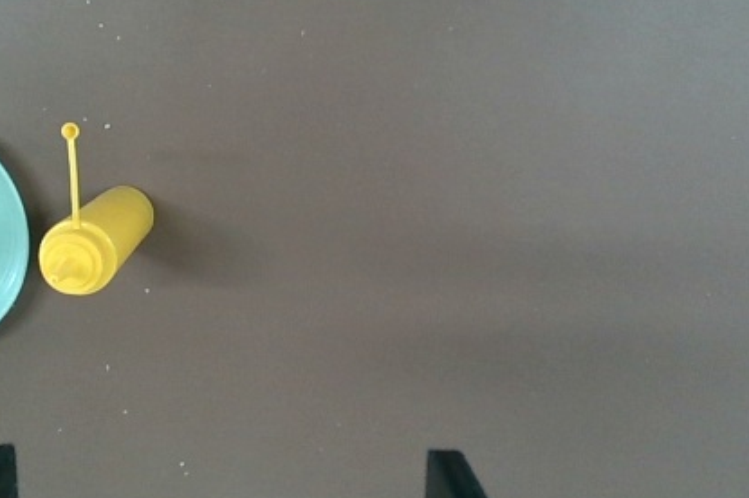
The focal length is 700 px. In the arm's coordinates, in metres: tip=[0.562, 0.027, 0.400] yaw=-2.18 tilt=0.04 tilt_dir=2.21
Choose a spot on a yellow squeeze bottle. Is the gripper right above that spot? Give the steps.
Yellow squeeze bottle: pixel (85, 248)
Spot straight below the gripper: (261, 208)
Gap right in the picture: about -0.102 m
Gap up in the picture: about 0.000 m
Picture right, in the arm's axes = (cos(yaw), sin(yaw)) = (cos(-2.18), sin(-2.18)) = (-0.572, -0.820)
Picture up, in the arm's axes = (-sin(yaw), cos(yaw)) = (0.820, -0.572)
Move = gap right * picture right + gap up * picture up = -0.102 * (-0.572, -0.820) + 0.000 * (0.820, -0.572) = (0.058, 0.084) m
Goal = tip + move = (0.562, 0.027) + (0.058, 0.084) = (0.620, 0.111) m
Length of the move = sqrt(0.058^2 + 0.084^2) = 0.102 m
Lined up (within 0.02 m)? 0.102 >= 0.02, so no
